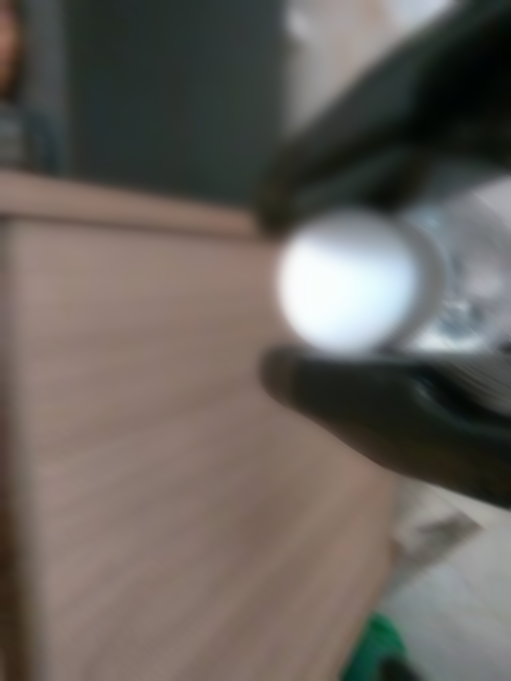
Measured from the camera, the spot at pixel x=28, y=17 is 37.9cm away.
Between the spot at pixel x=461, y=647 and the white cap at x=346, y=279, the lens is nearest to the white cap at x=346, y=279.
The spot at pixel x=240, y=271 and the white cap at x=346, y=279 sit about 23.5cm from each other.
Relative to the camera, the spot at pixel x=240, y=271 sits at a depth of 30.7cm.
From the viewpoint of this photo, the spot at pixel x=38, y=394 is 18.6cm away.
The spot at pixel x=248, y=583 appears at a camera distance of 35.7cm.
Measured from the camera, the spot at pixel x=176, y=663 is 28.1cm away.
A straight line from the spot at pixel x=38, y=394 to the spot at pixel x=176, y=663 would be 21.5cm long.
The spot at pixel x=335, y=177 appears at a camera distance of 6.6cm.
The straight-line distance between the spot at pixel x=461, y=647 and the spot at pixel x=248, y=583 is 74.9cm.
